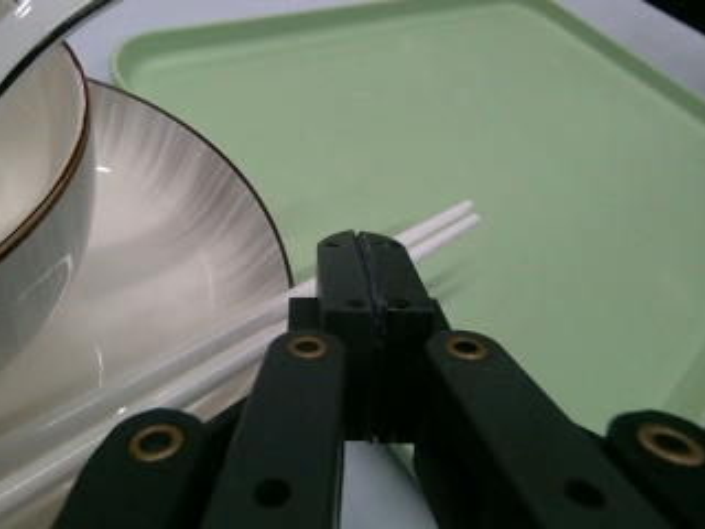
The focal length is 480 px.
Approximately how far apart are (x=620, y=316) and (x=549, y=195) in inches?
2.81

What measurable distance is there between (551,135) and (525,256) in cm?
11.2

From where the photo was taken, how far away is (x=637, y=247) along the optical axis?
0.831 feet

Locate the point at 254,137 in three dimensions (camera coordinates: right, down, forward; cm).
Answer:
(-4.4, -5.7, 21.2)

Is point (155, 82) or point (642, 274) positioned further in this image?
point (642, 274)

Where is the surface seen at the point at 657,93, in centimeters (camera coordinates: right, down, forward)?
(22.9, -12.9, 38.2)

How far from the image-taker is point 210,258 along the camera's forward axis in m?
0.153

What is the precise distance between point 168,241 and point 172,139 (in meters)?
0.035

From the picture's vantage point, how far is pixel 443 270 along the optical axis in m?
0.201

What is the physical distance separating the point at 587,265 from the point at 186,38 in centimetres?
22.1

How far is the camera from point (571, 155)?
0.946 feet

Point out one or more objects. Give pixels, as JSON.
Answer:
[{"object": "chopsticks", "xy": [441, 225]}]

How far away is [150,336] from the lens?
13.7 centimetres

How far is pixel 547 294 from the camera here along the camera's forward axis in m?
0.212

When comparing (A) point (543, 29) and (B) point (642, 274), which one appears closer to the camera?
(B) point (642, 274)

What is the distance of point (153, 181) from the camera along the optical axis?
0.533 feet

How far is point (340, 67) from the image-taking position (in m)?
0.269

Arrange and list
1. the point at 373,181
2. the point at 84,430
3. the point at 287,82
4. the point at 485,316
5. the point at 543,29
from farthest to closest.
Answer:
1. the point at 543,29
2. the point at 287,82
3. the point at 373,181
4. the point at 485,316
5. the point at 84,430
